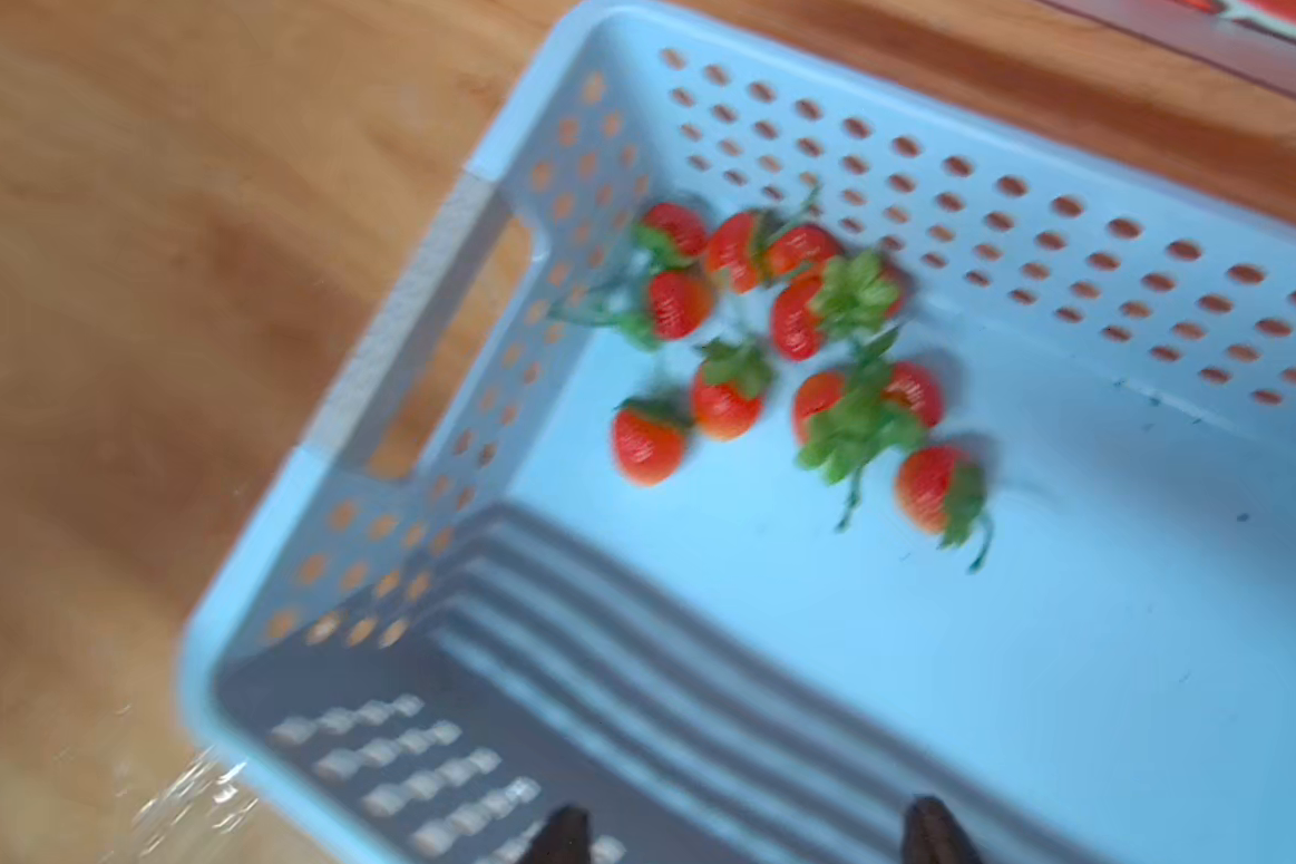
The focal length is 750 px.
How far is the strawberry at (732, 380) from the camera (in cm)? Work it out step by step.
Physical size ≈ 3.2 cm
Opposite edges: (720, 439), (740, 344)
Size in the image = √((740 − 720)² + (439 − 344)²) = 97 px
Depth = focal length × physical size / size in the image = 750 × 3.2 / 97 = 24.7 cm
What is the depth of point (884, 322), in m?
0.26
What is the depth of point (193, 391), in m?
0.30
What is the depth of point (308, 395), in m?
0.30
